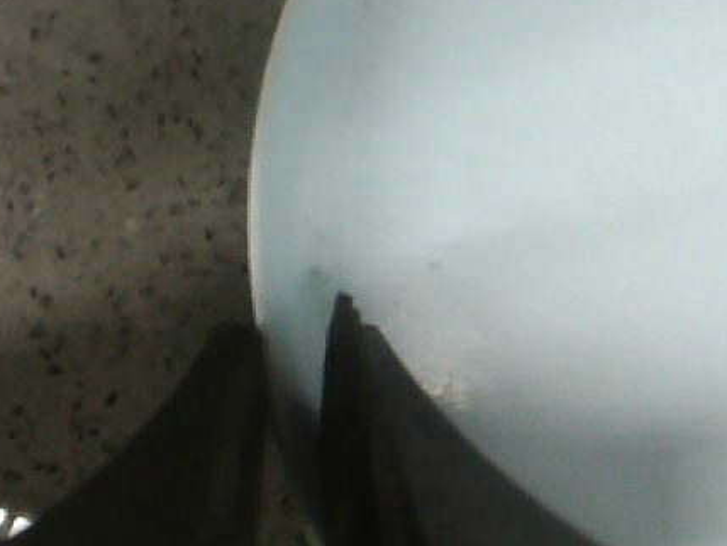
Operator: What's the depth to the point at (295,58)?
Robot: 13.3cm, roughly.
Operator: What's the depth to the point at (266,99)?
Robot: 13.3cm, roughly.
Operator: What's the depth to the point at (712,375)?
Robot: 14.3cm, roughly.
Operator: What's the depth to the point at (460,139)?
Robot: 13.8cm, roughly.
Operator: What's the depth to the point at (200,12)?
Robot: 13.0cm, roughly.
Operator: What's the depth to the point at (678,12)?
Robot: 14.1cm, roughly.
